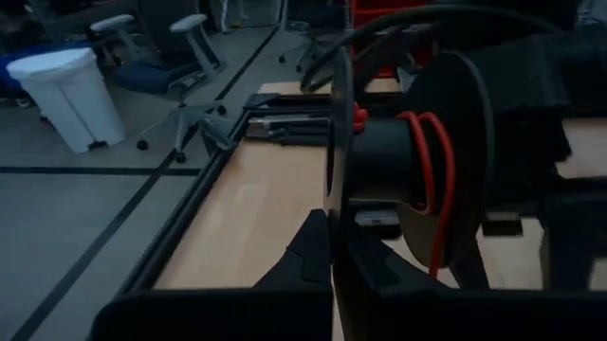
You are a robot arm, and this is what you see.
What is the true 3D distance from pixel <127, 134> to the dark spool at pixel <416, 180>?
2.56 meters
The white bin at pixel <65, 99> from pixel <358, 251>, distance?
2.45 meters
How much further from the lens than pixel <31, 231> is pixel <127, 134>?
0.70 meters
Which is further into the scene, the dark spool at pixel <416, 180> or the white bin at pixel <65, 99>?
the white bin
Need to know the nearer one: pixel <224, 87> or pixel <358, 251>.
pixel <358, 251>
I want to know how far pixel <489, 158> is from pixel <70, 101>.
2.47 meters
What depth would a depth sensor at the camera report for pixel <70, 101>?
1.95 meters
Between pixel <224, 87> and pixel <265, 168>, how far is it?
2.52 meters
